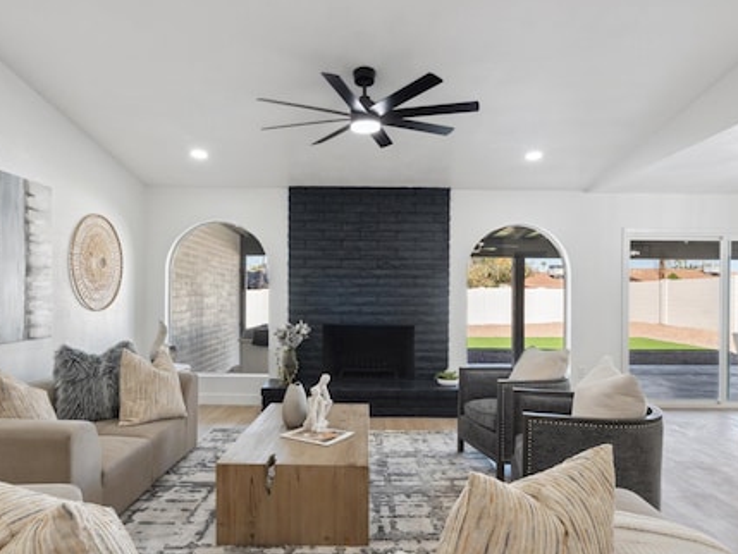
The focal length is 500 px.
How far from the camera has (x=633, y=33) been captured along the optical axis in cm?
316

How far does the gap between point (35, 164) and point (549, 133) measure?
4.17 metres

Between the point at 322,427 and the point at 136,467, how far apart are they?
1.09m

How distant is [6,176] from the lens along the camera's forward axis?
3392 mm

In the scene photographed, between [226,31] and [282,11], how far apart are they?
448 mm

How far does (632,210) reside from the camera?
19.1ft

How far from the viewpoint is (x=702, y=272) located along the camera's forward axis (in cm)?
581

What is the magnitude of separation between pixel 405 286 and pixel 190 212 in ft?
8.63

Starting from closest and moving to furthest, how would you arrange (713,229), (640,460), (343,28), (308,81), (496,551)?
(496,551) → (640,460) → (343,28) → (308,81) → (713,229)

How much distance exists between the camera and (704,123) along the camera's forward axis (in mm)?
3781

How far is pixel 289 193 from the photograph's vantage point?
230 inches

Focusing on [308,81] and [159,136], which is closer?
[308,81]

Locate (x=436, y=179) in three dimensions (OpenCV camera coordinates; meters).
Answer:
(0.75, -1.07, 5.59)

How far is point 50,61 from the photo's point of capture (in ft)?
11.5

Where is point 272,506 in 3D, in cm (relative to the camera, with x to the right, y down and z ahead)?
(-47, 113, 244)

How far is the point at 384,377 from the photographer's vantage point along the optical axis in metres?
5.74

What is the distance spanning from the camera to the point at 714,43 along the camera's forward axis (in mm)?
3239

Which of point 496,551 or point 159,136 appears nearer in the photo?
point 496,551

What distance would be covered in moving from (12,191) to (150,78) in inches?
48.8

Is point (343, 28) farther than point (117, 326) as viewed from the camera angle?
No

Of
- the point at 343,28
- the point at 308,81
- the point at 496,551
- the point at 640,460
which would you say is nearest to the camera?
the point at 496,551

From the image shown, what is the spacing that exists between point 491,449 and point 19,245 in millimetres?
3539

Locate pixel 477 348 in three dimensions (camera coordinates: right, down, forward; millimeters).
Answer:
(1437, 951, 6598)
